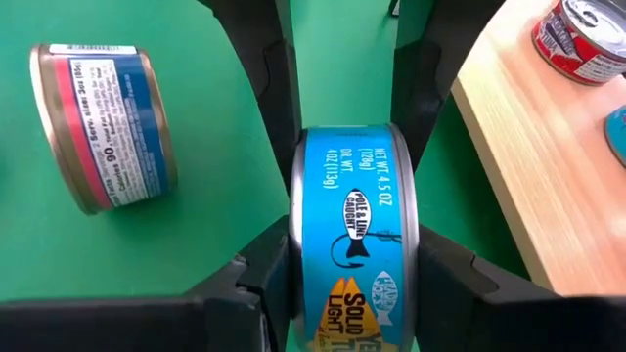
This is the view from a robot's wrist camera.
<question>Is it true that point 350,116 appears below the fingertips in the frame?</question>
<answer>No.</answer>
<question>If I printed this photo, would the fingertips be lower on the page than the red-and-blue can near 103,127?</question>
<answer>Yes.</answer>
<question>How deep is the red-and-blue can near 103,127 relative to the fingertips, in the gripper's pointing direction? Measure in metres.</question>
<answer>Approximately 0.035 metres.</answer>
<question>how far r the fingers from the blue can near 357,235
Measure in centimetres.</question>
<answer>Approximately 2.4 centimetres.</answer>
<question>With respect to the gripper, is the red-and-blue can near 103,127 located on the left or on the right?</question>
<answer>Left.</answer>
